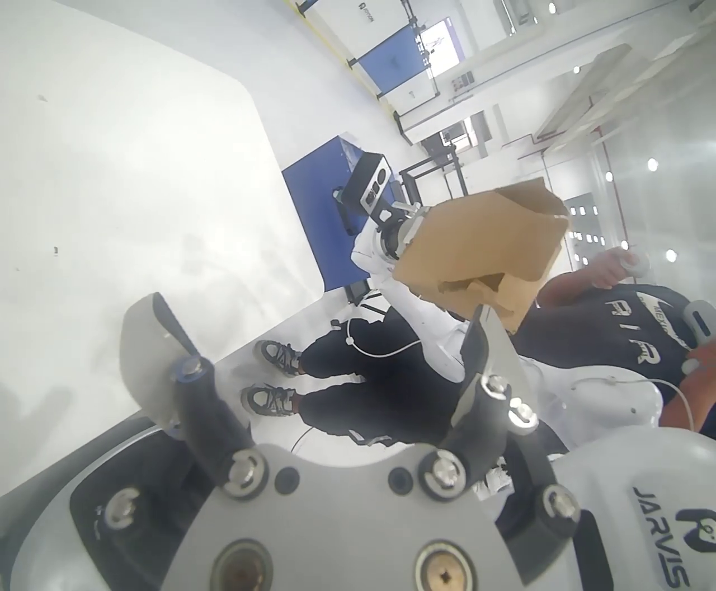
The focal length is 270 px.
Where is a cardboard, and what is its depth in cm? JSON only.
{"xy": [490, 247], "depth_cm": 16.4}
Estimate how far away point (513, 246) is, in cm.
15.5
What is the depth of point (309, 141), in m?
2.420
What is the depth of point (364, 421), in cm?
87.5
